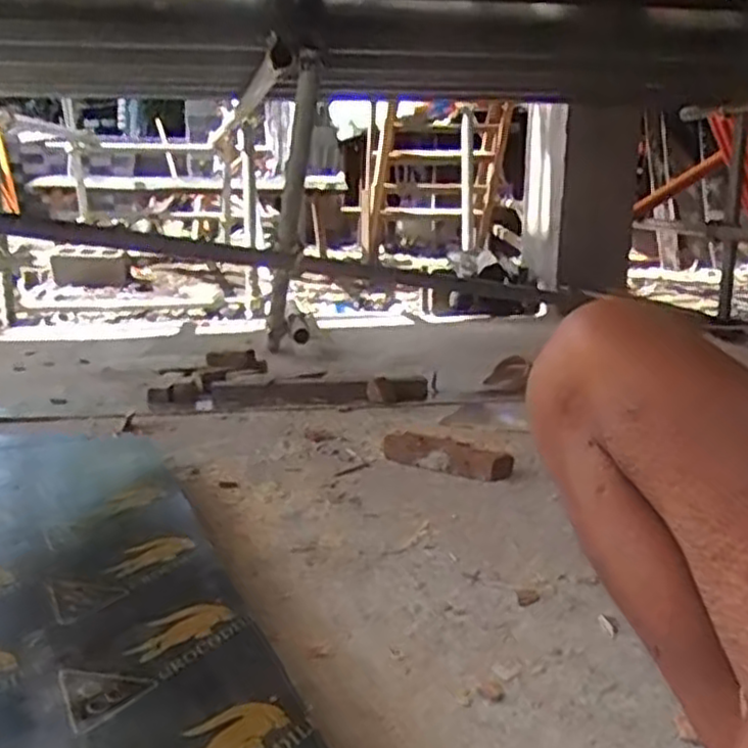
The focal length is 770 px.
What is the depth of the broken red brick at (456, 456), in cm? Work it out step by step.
Endpoints: (382, 441), (513, 470)
Physical size ≈ 24.0 cm
Size in the image = √((513 − 382)² + (470 − 441)²) = 134 px
Depth = focal length × physical size / size in the image = 770 × 24.0 / 134 = 137.9 cm
